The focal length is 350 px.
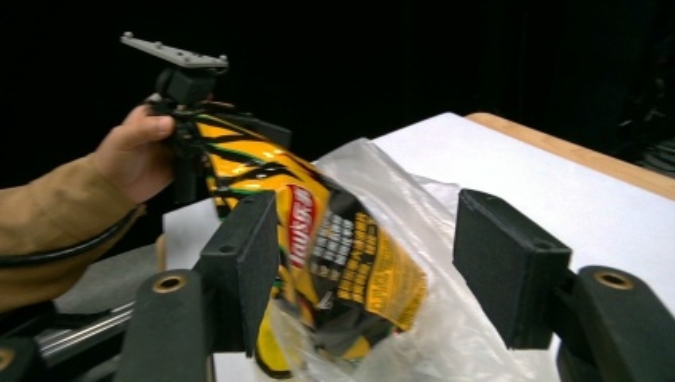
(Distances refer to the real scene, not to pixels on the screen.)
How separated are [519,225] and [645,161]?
1870mm

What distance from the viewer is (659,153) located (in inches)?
58.19

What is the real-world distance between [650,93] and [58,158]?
214.8cm

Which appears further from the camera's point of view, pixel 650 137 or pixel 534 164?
pixel 650 137

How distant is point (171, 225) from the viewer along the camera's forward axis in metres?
0.468

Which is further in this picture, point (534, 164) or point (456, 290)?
point (534, 164)

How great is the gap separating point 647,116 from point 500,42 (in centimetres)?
75.2

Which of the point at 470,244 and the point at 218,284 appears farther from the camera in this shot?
the point at 470,244

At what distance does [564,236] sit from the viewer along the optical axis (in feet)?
1.128

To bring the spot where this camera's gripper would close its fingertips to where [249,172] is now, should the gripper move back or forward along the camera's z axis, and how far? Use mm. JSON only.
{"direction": "forward", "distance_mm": 97}

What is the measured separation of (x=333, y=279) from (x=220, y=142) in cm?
11.7

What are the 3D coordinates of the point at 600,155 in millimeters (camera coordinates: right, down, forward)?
(364, -49, 473)

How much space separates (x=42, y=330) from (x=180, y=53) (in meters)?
0.326

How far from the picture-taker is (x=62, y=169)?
13.17 inches

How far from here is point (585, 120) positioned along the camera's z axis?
1.396 metres

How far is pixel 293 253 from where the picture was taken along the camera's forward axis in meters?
0.194

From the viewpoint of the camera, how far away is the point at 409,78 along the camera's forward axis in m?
1.369

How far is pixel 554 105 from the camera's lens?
140.9 cm

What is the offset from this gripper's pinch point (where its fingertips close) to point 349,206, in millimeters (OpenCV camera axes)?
(-1, 3, 111)

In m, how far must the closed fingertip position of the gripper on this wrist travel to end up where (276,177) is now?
0.106

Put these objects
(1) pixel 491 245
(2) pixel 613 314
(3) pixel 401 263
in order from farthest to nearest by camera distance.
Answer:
(3) pixel 401 263, (1) pixel 491 245, (2) pixel 613 314

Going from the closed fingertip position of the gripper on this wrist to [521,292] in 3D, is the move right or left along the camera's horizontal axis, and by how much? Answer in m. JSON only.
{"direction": "right", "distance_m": 0.030}

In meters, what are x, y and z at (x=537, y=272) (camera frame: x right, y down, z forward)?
(0.041, 0.017, 0.071)

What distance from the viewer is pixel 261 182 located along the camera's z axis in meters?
0.205

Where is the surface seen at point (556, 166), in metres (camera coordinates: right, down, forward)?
(0.281, -0.031, 0.440)

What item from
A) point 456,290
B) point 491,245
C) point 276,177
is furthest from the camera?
point 456,290

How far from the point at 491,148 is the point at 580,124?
3.996 feet
